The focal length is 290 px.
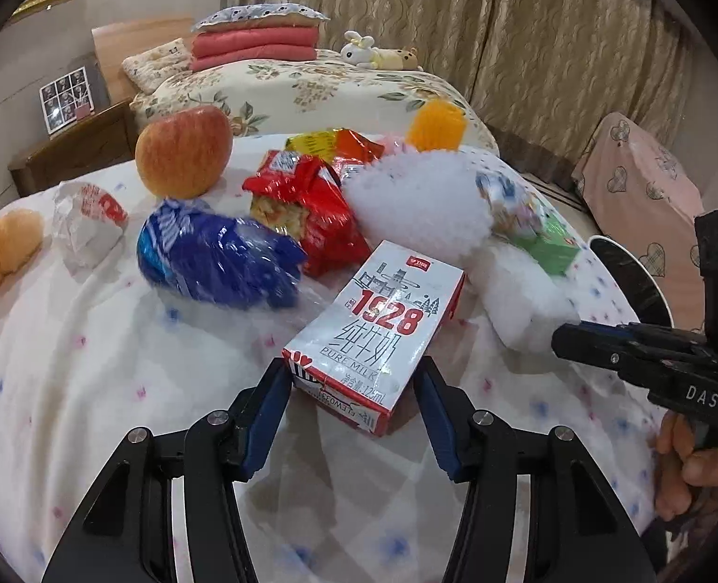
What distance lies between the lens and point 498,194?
0.482 feet

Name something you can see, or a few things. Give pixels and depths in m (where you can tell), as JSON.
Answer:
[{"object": "white foam net sleeve", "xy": [420, 206]}, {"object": "blue shiny snack bag", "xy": [218, 262], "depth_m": 0.110}, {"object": "counter", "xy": [82, 356]}, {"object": "crumpled white paper wrapper", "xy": [87, 220]}, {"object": "red shiny snack bag", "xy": [308, 211], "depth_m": 0.142}]

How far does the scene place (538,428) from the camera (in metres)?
0.12

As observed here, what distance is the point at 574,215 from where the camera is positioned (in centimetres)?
148.0

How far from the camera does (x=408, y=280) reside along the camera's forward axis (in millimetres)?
133

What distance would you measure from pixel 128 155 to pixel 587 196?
2638 mm

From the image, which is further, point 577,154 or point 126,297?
point 577,154

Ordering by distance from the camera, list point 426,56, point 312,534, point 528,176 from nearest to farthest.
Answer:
1. point 312,534
2. point 426,56
3. point 528,176

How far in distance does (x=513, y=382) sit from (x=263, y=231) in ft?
0.48

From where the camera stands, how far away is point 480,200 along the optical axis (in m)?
0.14

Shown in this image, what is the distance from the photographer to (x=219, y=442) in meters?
0.06

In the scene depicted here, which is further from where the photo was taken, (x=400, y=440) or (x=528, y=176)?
(x=528, y=176)

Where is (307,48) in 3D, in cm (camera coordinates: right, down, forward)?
(-21.6, -107.3, 92.5)

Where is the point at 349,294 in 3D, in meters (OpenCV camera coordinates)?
(-0.004, 0.001, 0.125)

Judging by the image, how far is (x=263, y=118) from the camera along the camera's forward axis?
2.617 feet

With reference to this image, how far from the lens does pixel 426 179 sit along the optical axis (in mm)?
127

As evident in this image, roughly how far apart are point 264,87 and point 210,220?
93.0 cm

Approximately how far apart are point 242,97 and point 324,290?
965mm
